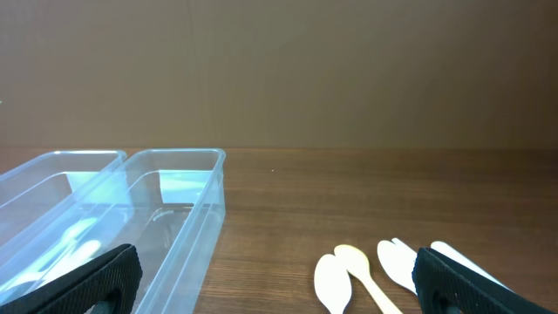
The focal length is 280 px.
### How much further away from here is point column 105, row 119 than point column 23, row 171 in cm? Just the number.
28.0

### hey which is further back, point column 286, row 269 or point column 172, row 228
point column 172, row 228

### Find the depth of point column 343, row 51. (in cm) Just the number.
52.7

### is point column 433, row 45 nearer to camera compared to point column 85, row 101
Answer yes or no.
yes

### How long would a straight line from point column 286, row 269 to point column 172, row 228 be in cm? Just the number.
17.5

